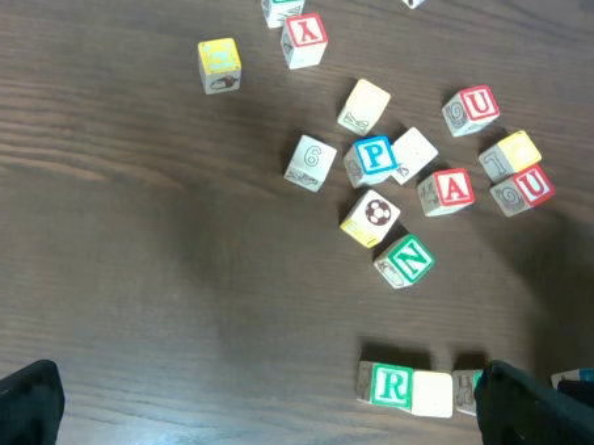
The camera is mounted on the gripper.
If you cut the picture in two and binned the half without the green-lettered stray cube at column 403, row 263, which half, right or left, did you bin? left
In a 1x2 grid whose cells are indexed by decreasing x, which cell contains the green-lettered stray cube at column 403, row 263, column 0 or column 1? column 0
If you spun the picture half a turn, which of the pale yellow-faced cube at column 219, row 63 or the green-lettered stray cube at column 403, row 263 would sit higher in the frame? the green-lettered stray cube
